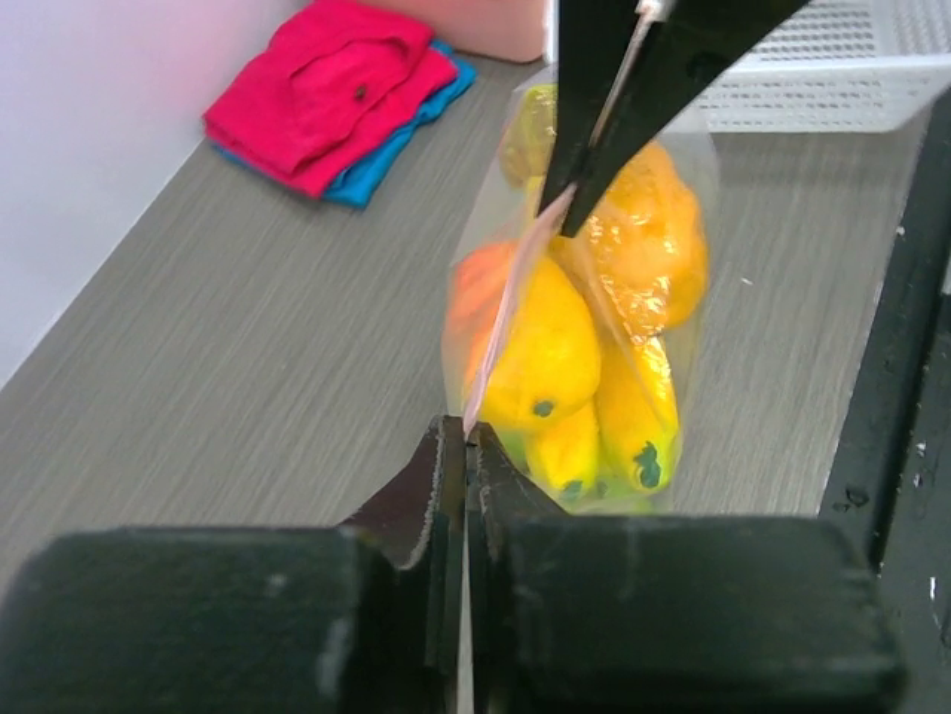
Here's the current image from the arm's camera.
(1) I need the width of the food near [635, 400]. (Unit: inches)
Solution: 1.2 inches
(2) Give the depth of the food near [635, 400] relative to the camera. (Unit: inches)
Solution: 8.8 inches
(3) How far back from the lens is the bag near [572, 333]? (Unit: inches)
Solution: 8.1 inches
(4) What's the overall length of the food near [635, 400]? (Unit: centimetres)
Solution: 5.6 centimetres
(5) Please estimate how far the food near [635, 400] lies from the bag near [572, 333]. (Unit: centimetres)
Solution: 4.0 centimetres
